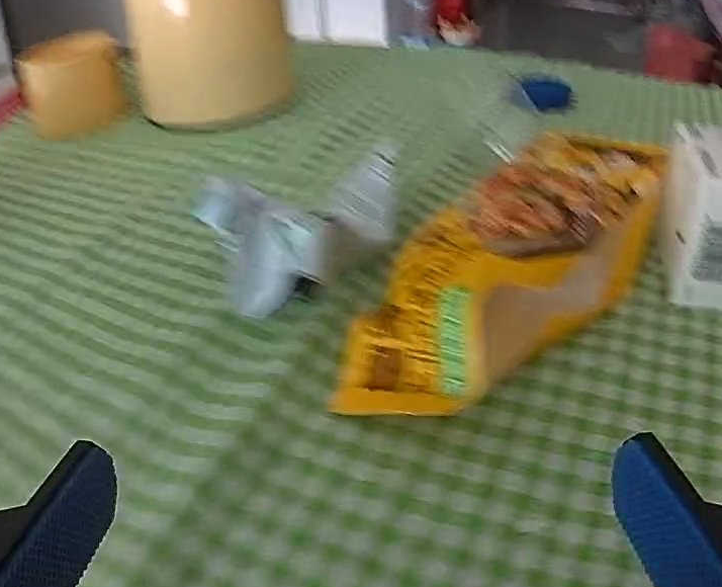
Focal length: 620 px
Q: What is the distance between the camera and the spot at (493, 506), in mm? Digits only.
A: 208
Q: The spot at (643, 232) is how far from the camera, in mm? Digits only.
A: 292
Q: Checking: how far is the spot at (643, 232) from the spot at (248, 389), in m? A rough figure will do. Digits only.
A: 0.21
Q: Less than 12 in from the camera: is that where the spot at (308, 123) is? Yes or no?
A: no
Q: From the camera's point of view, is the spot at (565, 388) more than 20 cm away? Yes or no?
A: yes
